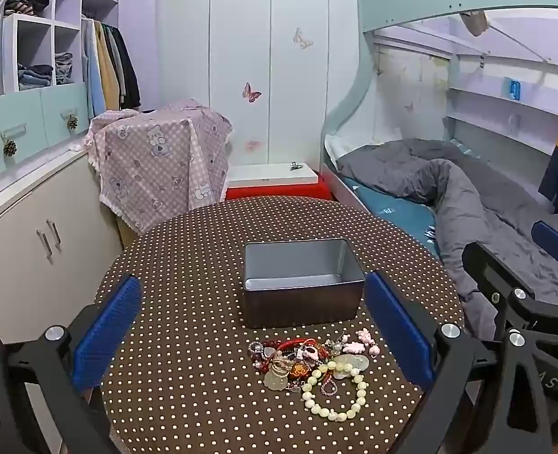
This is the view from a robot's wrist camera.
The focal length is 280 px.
Going by depth from the camera, is the surface at (240, 426) the nearer one relative to the surface at (367, 98)?
=> Yep.
Is a grey duvet in the frame?
=> Yep.
Do you have the pink bear-print cloth in sight?
=> Yep.
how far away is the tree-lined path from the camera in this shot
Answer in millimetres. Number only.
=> Not visible.
depth of the white board seen at (267, 175)
Answer in millimetres. Number only.
=> 1662
Taking 420 mm as the threshold, is the brown dotted cloth seen at (206, 412) beyond it from the camera?
=> Nope.
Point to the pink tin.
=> Not in frame.
